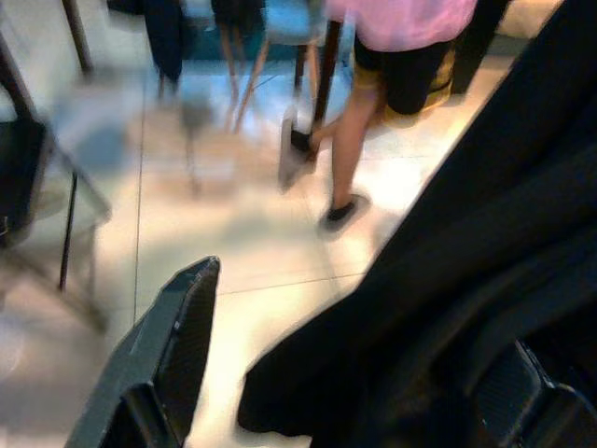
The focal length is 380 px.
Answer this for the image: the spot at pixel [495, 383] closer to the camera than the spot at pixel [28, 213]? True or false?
true
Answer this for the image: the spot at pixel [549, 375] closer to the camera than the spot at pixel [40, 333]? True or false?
true
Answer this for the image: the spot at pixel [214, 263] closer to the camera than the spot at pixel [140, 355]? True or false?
false
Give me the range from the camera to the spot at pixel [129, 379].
approx. 68 mm
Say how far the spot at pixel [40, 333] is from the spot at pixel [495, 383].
approx. 1063 mm
